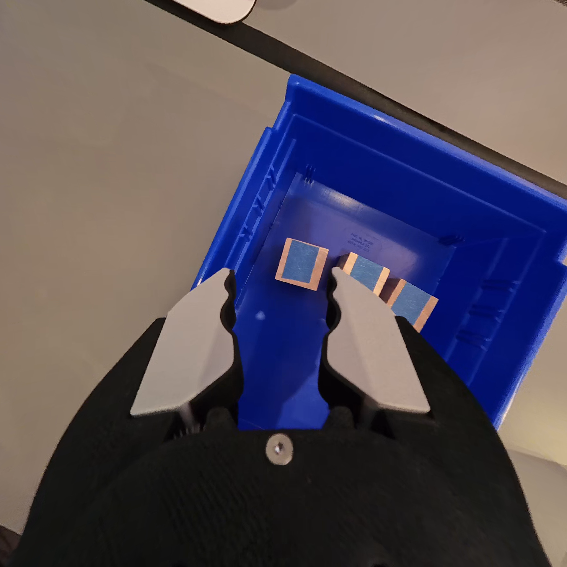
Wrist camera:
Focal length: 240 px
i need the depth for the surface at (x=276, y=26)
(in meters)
Roughly 0.24 meters.

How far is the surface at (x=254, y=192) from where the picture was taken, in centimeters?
Roughly 17 centimeters.

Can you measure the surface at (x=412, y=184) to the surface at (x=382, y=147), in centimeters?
Roughly 4 centimeters.

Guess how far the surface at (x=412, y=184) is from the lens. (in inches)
Roughly 7 inches.

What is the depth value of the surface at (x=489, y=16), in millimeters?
Roughly 240 millimeters.

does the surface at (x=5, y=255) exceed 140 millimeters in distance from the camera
Yep.

